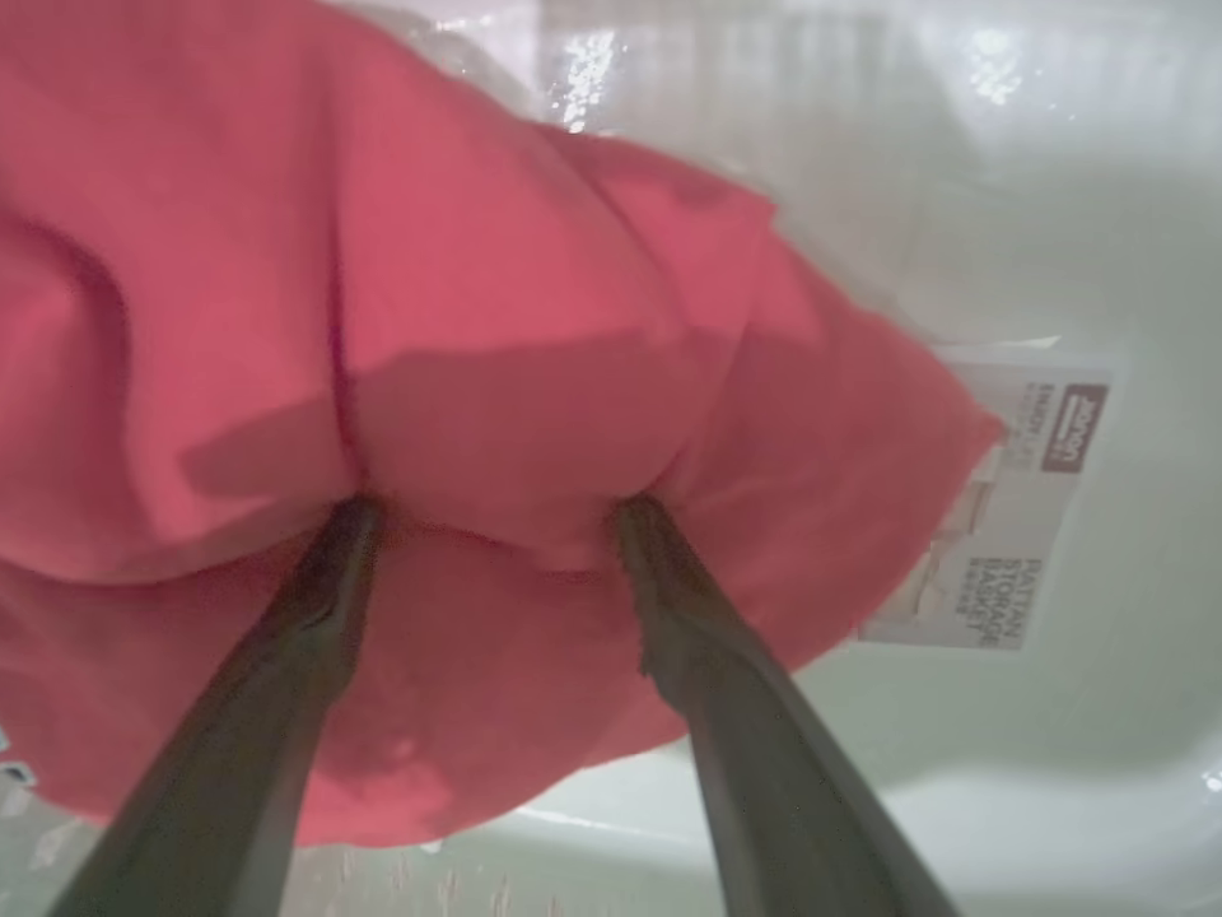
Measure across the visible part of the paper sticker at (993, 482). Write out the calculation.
Physical size ≈ 6.2 cm
Edges: (947, 646), (1031, 349)
Size in the image = √((1031 - 947)² + (646 - 349)²) = 309 px
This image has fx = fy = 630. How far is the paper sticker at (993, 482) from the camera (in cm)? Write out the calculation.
Depth = focal length × physical size / size in the image = 630 × 6.2 / 309 = 12.6 cm
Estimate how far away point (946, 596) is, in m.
0.126
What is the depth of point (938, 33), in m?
0.087
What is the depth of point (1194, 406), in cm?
10.7
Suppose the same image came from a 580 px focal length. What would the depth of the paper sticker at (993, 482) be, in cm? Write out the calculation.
Depth = focal length × physical size / size in the image = 580 × 6.2 / 309 = 11.6 cm
